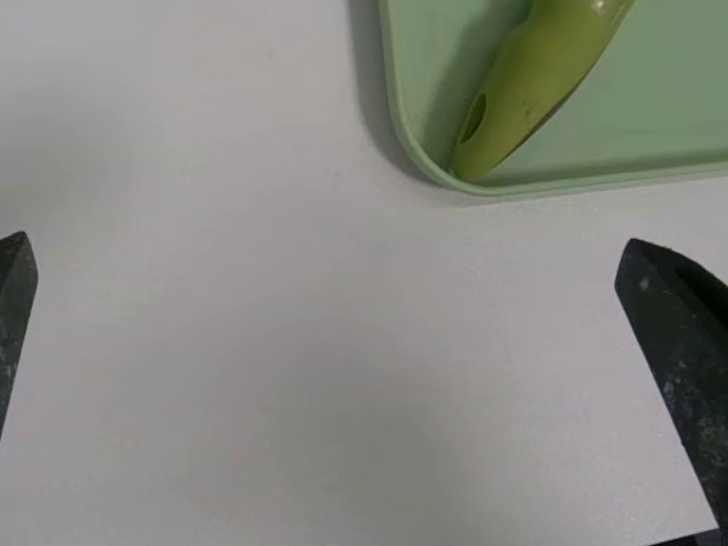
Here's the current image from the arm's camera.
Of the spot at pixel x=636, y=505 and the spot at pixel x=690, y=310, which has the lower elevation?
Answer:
spot at pixel x=636, y=505
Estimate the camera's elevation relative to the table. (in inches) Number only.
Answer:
10.0
